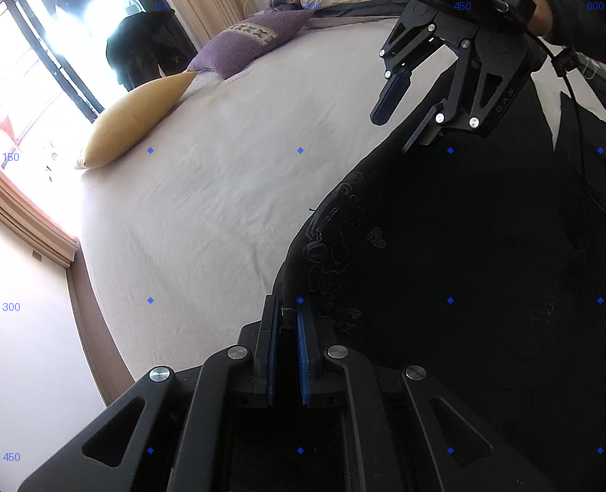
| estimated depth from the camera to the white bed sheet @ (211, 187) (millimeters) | 367 |
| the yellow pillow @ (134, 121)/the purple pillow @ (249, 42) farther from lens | purple pillow |
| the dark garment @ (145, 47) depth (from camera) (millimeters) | 1176 |
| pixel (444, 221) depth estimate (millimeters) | 213 |
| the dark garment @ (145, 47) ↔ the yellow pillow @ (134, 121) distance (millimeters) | 1442 |
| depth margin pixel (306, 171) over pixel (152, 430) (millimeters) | 287 |
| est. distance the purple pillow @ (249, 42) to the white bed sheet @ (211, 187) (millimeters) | 754 |
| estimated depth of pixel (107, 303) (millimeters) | 305 |
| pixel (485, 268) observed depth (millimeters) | 188 |
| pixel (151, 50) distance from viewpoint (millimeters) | 1234 |
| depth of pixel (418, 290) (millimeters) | 191 |
